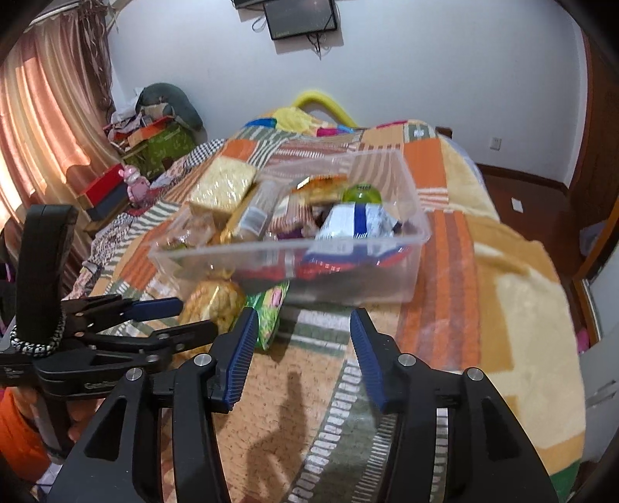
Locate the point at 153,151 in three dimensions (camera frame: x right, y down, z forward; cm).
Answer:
(-100.7, -71.3, 126.2)

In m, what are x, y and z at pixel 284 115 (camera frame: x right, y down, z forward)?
(-0.065, -0.501, 0.739)

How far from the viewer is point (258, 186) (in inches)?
10.29

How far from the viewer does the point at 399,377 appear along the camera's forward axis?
2.76 inches

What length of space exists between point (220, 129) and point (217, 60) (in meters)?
0.56

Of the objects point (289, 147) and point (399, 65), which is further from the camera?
point (399, 65)

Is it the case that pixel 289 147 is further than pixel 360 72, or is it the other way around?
pixel 360 72

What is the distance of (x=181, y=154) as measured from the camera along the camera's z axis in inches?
58.21

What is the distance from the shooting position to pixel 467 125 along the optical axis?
109.6cm

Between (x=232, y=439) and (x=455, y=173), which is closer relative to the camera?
(x=232, y=439)

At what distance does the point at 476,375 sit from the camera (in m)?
0.06

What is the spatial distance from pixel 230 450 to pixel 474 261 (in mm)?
248

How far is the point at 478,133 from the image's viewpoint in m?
1.10

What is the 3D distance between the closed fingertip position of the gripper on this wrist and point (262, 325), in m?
0.06

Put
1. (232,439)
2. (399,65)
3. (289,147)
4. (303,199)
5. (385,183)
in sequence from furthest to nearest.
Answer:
1. (399,65)
2. (289,147)
3. (385,183)
4. (303,199)
5. (232,439)

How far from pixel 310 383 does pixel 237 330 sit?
0.292 feet

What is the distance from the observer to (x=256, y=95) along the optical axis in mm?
1308

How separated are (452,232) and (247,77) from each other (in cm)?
161.1

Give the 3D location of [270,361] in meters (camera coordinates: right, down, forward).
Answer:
(-0.026, 0.082, 0.175)

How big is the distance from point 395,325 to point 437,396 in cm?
11.2

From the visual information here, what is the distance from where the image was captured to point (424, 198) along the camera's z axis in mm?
384

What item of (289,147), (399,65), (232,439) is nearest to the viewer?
(232,439)

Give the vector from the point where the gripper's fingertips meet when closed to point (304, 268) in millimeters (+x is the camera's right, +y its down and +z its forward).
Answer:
(0, -28, 46)

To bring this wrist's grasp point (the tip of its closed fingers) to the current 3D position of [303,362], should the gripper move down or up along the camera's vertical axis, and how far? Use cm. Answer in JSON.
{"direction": "down", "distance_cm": 4.3}

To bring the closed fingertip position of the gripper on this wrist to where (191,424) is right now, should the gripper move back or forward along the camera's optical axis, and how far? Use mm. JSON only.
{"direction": "back", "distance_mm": 82}

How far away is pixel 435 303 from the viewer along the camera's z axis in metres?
0.17

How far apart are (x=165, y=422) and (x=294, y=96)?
1633 mm
